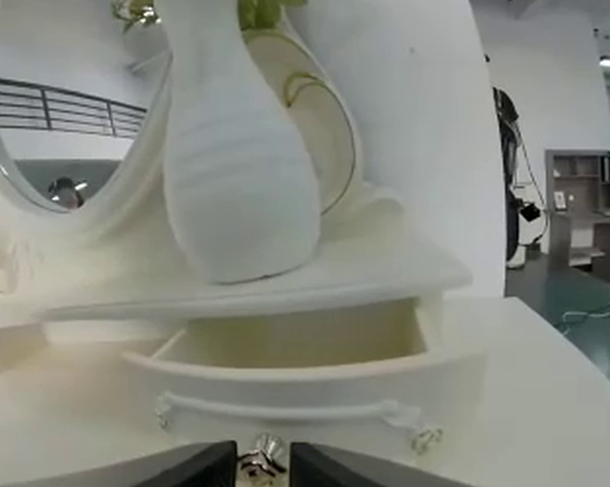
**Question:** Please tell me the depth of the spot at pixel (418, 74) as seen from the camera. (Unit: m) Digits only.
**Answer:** 0.266

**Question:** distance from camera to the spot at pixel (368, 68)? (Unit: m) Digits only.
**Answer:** 0.270

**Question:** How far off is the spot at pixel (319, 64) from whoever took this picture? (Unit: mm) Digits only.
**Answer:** 272

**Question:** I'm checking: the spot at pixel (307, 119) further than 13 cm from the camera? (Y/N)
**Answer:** Y

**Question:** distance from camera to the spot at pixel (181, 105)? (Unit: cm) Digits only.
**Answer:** 18.0

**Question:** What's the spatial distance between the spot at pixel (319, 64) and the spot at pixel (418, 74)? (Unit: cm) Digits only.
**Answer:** 9.2

